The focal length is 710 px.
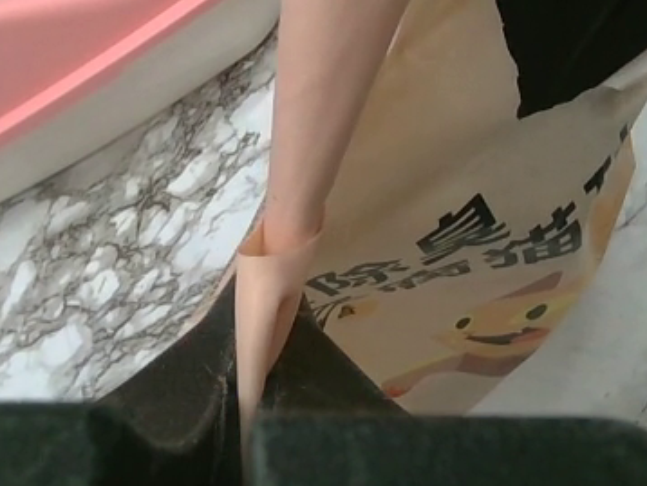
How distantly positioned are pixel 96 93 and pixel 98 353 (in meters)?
0.157

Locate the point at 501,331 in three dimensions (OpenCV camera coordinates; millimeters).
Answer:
(65, 32, 265)

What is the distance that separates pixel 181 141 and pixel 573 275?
0.296 m

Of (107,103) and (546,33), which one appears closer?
(546,33)

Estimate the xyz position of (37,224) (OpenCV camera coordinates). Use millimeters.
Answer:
(-201, -13, 490)

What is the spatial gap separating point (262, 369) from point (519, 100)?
106mm

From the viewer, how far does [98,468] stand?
3.8 centimetres

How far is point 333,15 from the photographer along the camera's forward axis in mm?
79

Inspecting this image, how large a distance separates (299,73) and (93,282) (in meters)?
0.400

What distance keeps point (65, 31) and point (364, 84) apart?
347 millimetres

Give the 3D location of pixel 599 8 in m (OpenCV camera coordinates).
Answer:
(0.064, -0.054, 0.162)

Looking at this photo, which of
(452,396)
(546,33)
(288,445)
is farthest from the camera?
(452,396)

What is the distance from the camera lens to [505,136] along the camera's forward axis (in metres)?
0.170

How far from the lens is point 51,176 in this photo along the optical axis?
500 millimetres

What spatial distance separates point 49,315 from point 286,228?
0.408 metres

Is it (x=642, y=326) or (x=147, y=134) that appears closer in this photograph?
(x=642, y=326)

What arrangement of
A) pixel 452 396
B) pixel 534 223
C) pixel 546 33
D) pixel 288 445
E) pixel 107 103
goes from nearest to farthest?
pixel 288 445, pixel 546 33, pixel 534 223, pixel 452 396, pixel 107 103

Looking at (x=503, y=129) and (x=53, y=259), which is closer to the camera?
(x=503, y=129)

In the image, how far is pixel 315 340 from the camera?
0.339ft

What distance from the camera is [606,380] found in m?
0.320

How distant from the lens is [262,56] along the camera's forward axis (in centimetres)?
46.5

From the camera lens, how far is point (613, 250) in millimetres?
338

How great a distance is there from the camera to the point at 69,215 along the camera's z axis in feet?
1.575
